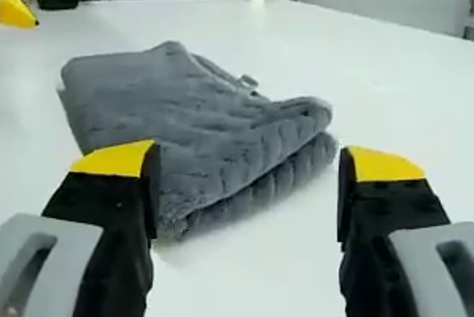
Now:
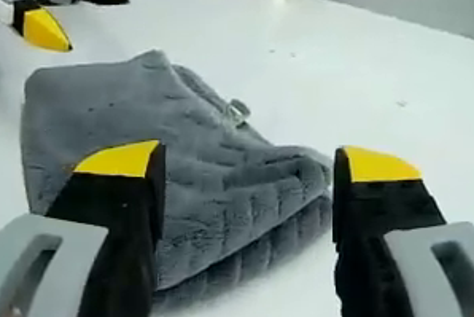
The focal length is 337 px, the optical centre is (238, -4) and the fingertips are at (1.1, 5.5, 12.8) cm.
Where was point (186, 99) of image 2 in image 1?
[205, 77]
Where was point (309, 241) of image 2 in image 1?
[317, 171]
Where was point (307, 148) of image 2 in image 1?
[313, 97]
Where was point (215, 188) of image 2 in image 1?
[244, 129]
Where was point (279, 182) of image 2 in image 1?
[294, 118]
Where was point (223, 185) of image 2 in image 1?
[250, 127]
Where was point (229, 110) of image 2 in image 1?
[240, 84]
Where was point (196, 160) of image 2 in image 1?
[225, 114]
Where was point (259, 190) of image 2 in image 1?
[282, 123]
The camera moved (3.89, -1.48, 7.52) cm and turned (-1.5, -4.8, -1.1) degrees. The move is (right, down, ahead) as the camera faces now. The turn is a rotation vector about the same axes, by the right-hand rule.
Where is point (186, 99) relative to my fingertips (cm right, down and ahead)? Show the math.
Same point in image 1: (205, 77)
Lens distortion: small
Without the rotation = (205, 77) rotated by (1.5, 4.8, 1.1) degrees = (232, 67)
Parallax in x = 232 − 186 = 46 px
Pixels from centre = 232 − 238 = -6 px
Depth = (focal length × move right − pixels from centre × move ahead) / parallax = (337 × 3.89 − (-6) × 7.52) / 46 = (1310.93 − (-45.12)) / 46 = 1356.05 / 46 = 29.5 cm
Right of the camera ≈ -4.7 cm
Down from the camera ≈ 9.4 cm
Offset = (right, down, depth) − fingertips = (-4.7, 9.4, 29.5) − (1.1, 5.5, 12.8) = (-5.8, 3.9, 16.7) cm
If I closed now, would that point be between the fingertips? no
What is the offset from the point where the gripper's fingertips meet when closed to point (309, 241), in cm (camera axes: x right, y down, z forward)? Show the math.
Same point in image 1: (317, 171)
Lens distortion: too large to triangulate
Depth by eye ≈ 16.2 cm
Right of the camera ≈ 4.3 cm
Down from the camera ≈ 14.9 cm
Offset = (right, down, depth) − fingertips = (4.3, 14.9, 16.2) − (1.1, 5.5, 12.8) = (3.2, 9.4, 3.4) cm
If I closed now, would that point be between the fingertips? no
